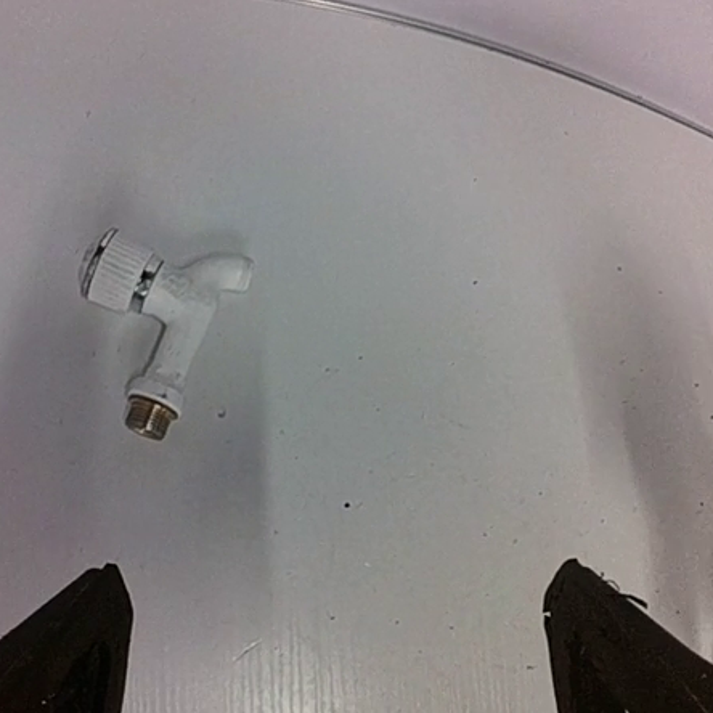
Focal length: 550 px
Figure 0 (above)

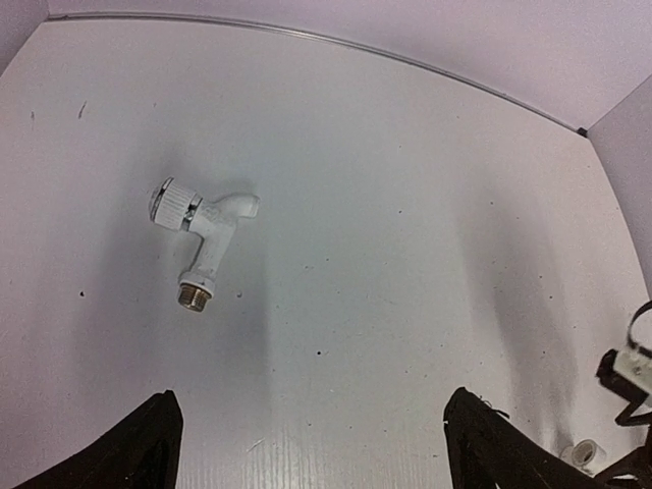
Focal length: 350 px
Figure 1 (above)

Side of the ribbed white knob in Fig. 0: left.
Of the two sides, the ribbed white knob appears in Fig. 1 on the left.
